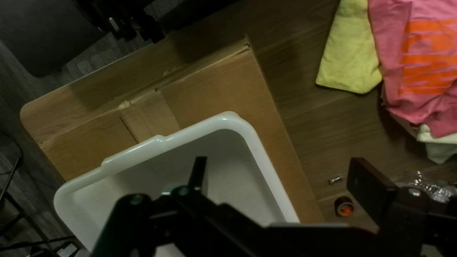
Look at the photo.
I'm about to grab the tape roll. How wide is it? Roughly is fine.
2 inches
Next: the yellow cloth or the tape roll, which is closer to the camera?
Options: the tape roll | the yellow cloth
the yellow cloth
